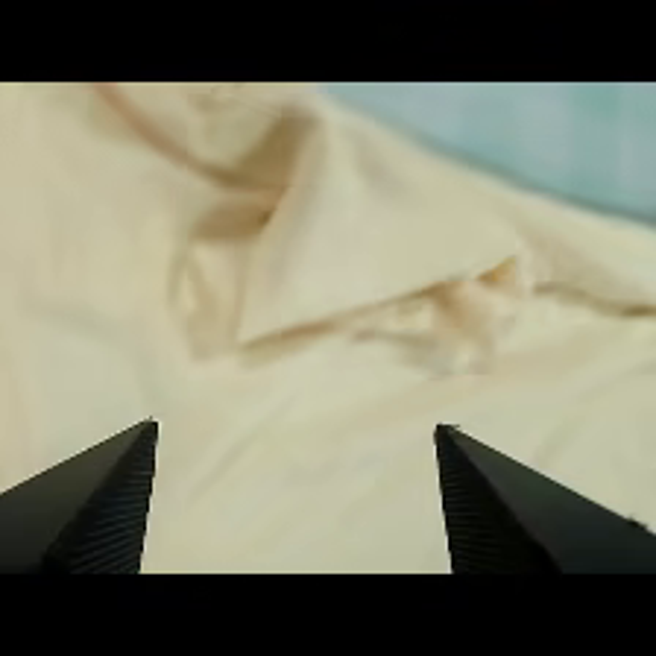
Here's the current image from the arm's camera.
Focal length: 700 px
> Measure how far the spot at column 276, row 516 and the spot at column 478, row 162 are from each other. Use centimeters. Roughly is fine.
Approximately 20 cm.
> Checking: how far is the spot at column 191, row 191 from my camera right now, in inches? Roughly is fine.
Approximately 11 in.
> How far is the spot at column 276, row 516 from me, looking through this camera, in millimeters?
Approximately 319 mm.
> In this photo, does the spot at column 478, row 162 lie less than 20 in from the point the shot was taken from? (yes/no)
Yes.
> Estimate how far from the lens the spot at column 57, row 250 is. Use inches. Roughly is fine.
Approximately 10 in.
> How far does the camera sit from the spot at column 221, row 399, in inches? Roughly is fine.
Approximately 12 in.
